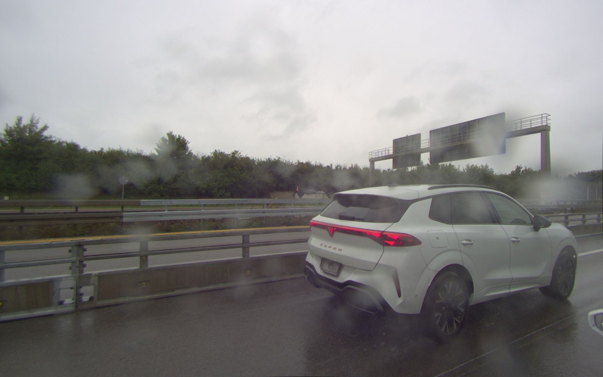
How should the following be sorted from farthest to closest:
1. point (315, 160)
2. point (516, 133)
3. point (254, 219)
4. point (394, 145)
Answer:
point (315, 160) → point (394, 145) → point (516, 133) → point (254, 219)

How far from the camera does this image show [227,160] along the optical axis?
39.4 m

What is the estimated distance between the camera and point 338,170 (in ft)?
159

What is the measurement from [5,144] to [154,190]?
12771mm

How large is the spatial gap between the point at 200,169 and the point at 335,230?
37.4 m

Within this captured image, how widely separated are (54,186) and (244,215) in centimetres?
2753

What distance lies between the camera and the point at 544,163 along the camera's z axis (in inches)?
1117

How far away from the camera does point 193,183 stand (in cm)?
3575

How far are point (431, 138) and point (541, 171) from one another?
1364 cm

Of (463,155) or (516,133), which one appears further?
(463,155)

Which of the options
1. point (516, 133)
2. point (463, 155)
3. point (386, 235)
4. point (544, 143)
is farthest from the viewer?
point (463, 155)

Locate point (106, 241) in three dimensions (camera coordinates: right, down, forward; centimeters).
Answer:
(-560, 139, 879)

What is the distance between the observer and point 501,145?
108 ft

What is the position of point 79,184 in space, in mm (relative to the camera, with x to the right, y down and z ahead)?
(-21695, -614, 29917)

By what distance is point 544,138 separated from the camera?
28664 millimetres

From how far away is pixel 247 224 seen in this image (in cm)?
1322

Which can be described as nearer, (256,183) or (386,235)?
(386,235)

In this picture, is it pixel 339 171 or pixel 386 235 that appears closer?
pixel 386 235

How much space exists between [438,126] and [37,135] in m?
43.7

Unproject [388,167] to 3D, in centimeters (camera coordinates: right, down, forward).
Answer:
(1667, -440, 6119)

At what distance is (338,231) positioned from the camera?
2693mm

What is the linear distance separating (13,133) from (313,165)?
1369 inches

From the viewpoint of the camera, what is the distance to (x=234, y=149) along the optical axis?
4072 centimetres
